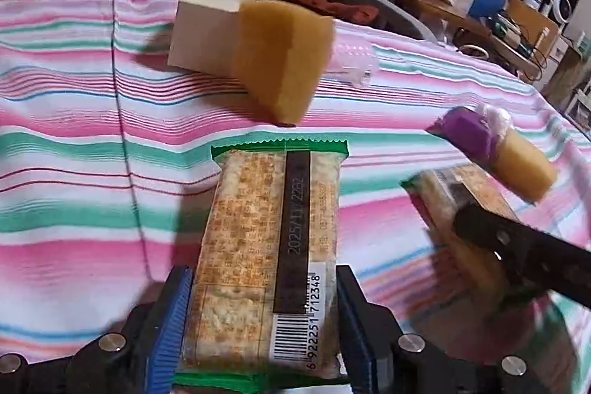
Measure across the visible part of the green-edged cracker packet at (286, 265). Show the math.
Real span ≈ 4.1 cm
Edge pixels: (197, 263), (335, 267)
Span in pixels = √((335 − 197)² + (267 − 263)²) = 138 px
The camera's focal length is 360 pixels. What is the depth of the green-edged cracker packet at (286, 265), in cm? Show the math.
Depth = focal length × real span / span in pixels = 360 × 4.1 / 138 = 10.7 cm
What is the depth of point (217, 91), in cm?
23.3
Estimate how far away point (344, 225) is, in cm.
17.1
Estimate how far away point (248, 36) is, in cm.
20.5
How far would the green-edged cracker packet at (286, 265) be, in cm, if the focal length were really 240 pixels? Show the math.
Depth = focal length × real span / span in pixels = 240 × 4.1 / 138 = 7.1 cm
